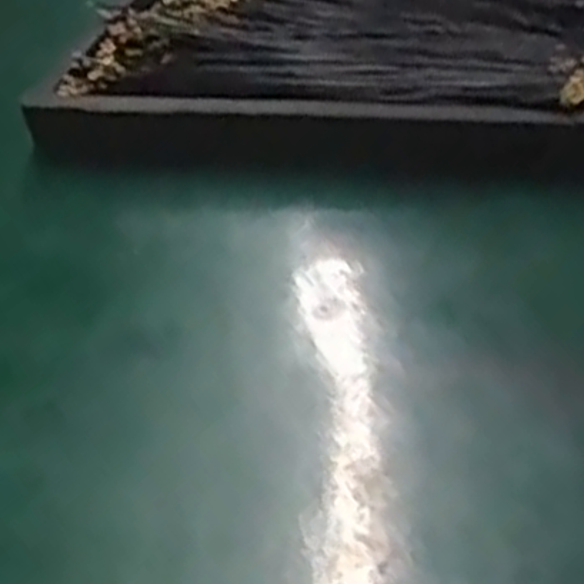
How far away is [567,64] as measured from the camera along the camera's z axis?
14.69 inches

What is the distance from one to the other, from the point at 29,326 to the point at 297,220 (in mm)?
93

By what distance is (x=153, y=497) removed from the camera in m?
0.273

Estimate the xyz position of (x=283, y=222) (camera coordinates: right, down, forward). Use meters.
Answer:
(-0.003, -0.023, 0.361)

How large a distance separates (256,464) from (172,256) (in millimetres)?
105

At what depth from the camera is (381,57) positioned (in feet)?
1.354

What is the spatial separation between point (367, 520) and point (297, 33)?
9.66 inches

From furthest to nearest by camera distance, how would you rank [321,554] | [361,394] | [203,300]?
[203,300] > [361,394] > [321,554]

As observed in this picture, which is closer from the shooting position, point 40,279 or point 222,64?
point 40,279

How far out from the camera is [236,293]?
1.092 feet

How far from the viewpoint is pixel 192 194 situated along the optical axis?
37.9cm

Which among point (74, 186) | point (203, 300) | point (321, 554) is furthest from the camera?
point (74, 186)

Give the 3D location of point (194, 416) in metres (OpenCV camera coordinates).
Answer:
(-0.027, 0.034, 0.295)

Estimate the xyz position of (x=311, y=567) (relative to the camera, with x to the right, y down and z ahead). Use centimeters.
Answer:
(0.5, 6.2, 24.3)

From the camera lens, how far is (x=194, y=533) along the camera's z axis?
261 millimetres

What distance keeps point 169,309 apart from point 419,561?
0.131 metres

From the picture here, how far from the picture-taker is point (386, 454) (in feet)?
0.847

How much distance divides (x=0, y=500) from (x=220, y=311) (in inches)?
3.45

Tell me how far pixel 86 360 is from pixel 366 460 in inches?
4.02

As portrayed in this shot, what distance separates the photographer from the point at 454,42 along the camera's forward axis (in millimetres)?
414

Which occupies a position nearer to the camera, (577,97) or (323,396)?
(323,396)

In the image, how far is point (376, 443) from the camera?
26.2cm

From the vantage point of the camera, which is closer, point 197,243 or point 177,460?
point 177,460
